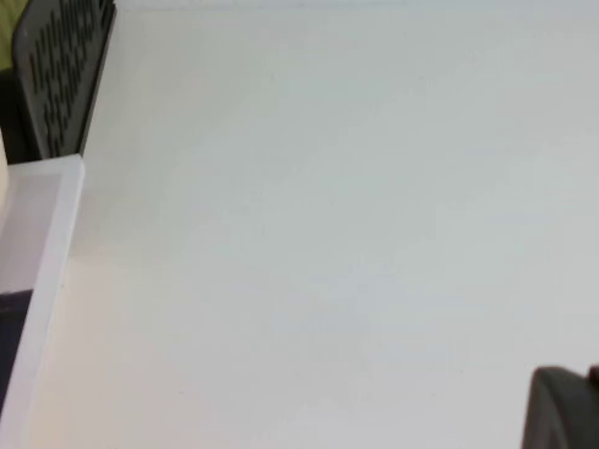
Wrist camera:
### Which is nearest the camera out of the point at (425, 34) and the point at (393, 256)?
the point at (393, 256)

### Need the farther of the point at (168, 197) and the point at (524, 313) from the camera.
the point at (168, 197)

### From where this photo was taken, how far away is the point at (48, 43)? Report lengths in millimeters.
approx. 360 millimeters

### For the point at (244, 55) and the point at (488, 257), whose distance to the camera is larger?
the point at (244, 55)

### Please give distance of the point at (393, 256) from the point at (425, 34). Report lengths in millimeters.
approx. 241 millimeters

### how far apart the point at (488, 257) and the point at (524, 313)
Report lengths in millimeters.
approx. 38 millimeters

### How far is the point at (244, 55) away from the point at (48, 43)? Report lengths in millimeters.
approx. 177 millimeters

